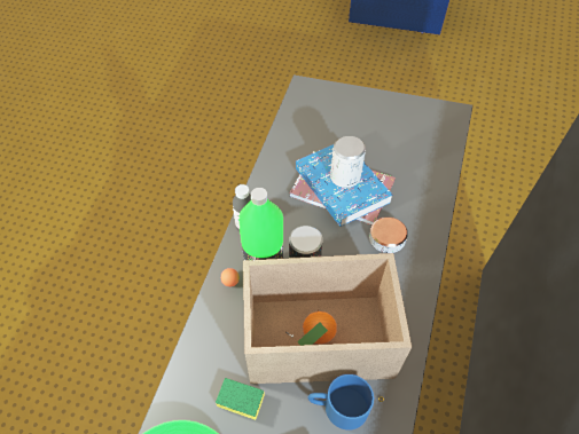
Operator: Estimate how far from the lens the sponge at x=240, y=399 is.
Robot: Roughly 105.3 centimeters from the viewpoint.
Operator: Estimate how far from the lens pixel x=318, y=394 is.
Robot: Roughly 101.7 centimeters from the viewpoint.
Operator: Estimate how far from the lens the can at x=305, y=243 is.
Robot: Roughly 117.4 centimeters from the viewpoint.
